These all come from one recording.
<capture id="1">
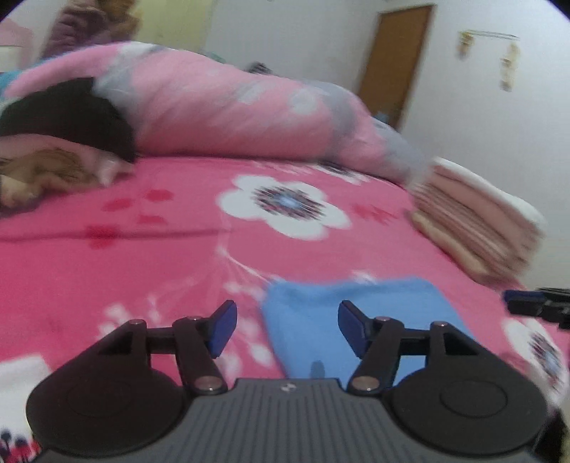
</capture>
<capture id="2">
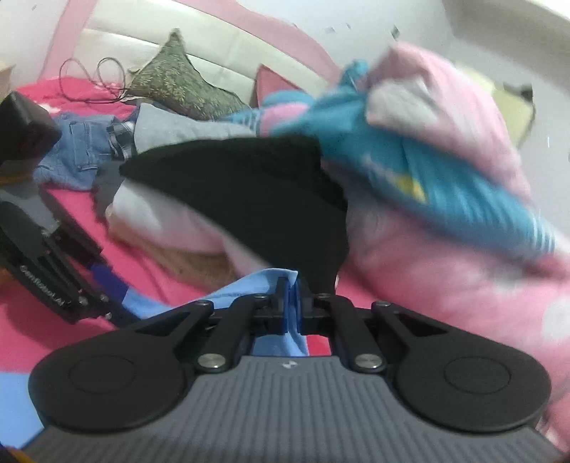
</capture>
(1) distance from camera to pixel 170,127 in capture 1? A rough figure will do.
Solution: Maybe 49 centimetres.
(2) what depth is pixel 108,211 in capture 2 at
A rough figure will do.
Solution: Maybe 26 centimetres.
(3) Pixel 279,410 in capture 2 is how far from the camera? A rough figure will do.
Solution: About 4 centimetres from the camera.
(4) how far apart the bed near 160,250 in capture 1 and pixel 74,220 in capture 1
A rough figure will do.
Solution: Straight line: 14 centimetres.
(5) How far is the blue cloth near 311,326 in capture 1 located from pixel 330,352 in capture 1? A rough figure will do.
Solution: I get 3 centimetres.
